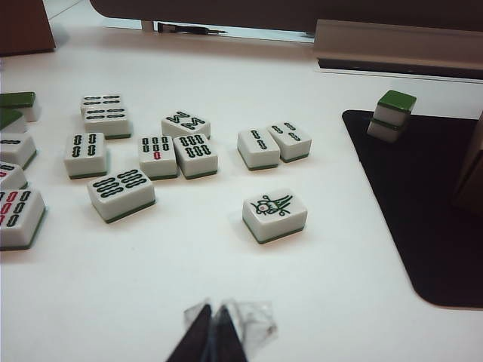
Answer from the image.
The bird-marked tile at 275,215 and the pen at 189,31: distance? 21.8 in
